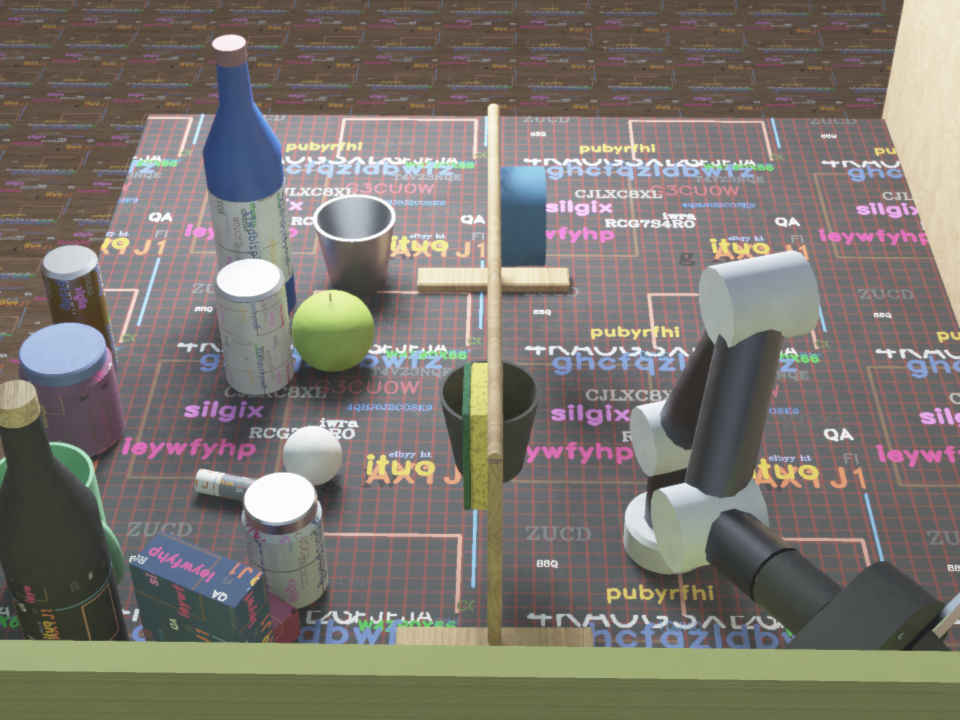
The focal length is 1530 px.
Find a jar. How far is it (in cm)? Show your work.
Location: (74, 386)
Opposite edges: (47, 327), (105, 449)
Size in pixels = √((105 - 47)² + (449 - 327)²) = 135 px
Actual size ≈ 12.4 cm
Distance = focal length · actual size / size in pixels = 1530 · 12.4 / 135 = 140.5 cm
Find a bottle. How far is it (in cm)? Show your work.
Location: (245, 173)
Opposite edges: (206, 179), (283, 171)
Size in pixels = √((283 - 206)² + (179 - 171)²) = 77 px
Actual size ≈ 7.4 cm
Distance = focal length · actual size / size in pixels = 1530 · 7.4 / 77 = 147.0 cm
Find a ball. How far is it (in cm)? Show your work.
Location: (312, 454)
Opposite edges: (287, 440), (339, 467)
Size in pixels = √((339 - 287)² + (467 - 440)²) = 59 px
Actual size ≈ 5.3 cm
Distance = focal length · actual size / size in pixels = 1530 · 5.3 / 59 = 137.4 cm
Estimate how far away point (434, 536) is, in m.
1.339
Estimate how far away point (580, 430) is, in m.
1.444
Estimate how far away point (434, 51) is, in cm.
357.1
